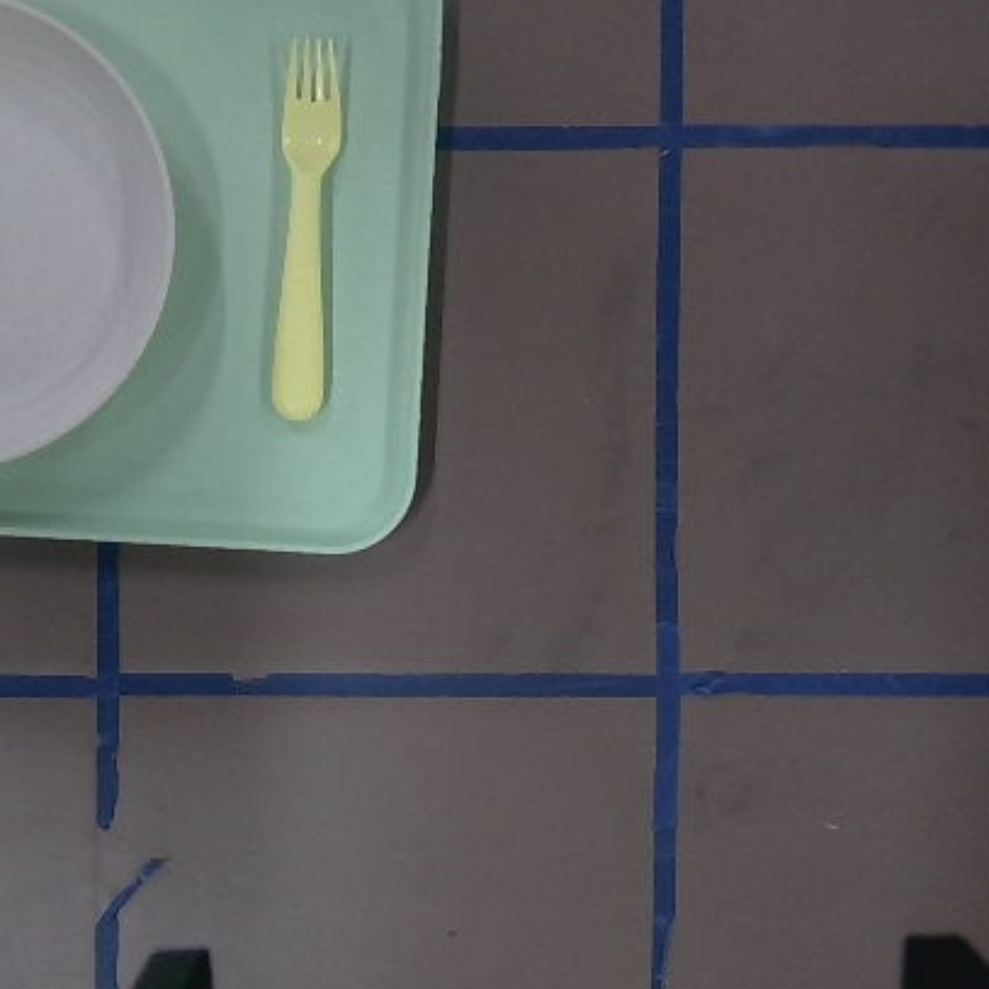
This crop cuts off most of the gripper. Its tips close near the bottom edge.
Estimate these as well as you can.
1. from the fingertips, is the fork at column 312, row 98 under 70cm away
Answer in JSON.
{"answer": true}
